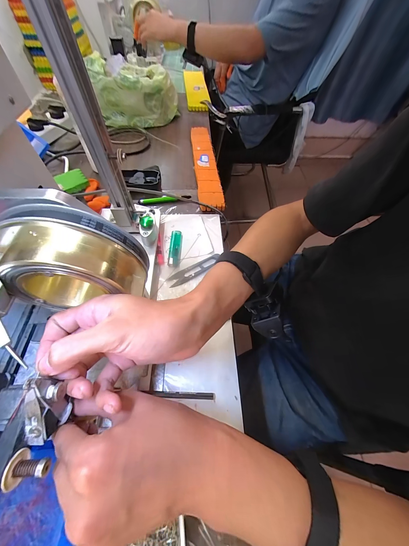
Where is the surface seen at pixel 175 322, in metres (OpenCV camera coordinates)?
(-0.022, 0.037, 0.156)

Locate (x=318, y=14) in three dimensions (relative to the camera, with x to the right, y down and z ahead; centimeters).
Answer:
(33.7, -76.3, 58.5)

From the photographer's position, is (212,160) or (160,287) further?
(212,160)

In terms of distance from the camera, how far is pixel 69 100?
22.5 centimetres

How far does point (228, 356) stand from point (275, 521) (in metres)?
0.154

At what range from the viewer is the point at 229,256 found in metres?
0.234

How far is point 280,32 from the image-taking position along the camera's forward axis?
572 mm

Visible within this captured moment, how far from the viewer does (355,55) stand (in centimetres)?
97.0

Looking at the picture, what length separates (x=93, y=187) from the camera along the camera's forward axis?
17.97 inches

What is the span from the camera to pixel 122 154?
288 mm

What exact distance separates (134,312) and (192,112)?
0.770m

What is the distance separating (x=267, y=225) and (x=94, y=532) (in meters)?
0.299

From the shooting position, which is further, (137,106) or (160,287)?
(137,106)

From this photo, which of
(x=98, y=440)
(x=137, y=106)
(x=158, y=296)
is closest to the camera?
(x=98, y=440)

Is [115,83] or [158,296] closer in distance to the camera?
[158,296]

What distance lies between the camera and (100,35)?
2.374 feet

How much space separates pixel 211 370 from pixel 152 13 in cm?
106.3

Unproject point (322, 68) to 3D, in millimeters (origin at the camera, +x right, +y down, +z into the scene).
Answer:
(413, -715, 695)

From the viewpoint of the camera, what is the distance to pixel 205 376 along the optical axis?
10.91 inches

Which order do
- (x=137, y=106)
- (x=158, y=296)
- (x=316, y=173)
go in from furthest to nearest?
(x=316, y=173) > (x=137, y=106) > (x=158, y=296)

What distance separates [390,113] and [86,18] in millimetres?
1720

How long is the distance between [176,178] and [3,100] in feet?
1.030

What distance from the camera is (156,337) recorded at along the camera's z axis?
148mm
